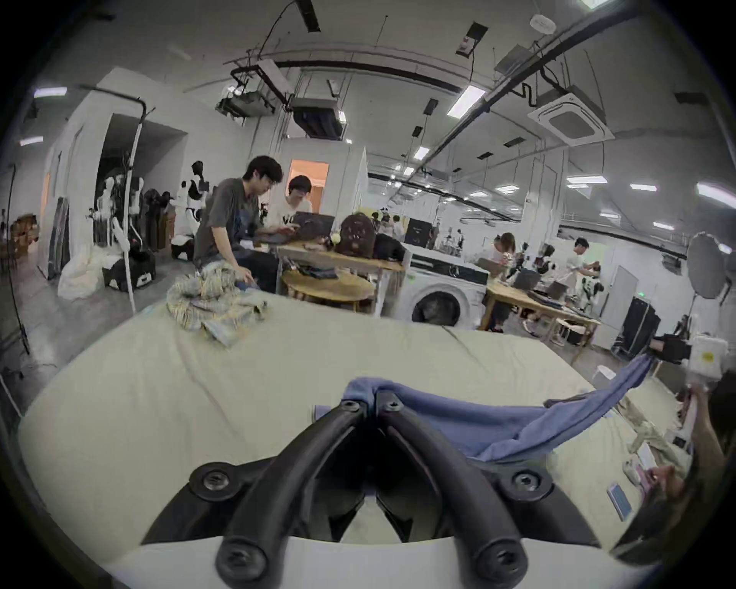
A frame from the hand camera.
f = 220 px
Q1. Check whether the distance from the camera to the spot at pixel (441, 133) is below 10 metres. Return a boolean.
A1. True

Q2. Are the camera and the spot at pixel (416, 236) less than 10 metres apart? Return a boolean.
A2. True

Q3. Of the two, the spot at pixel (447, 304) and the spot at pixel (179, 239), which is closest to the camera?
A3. The spot at pixel (447, 304).

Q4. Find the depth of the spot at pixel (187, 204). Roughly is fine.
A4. 2.3 metres.

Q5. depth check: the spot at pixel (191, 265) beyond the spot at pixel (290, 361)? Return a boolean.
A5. True

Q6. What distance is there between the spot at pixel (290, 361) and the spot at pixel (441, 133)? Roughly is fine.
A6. 9.0 metres.

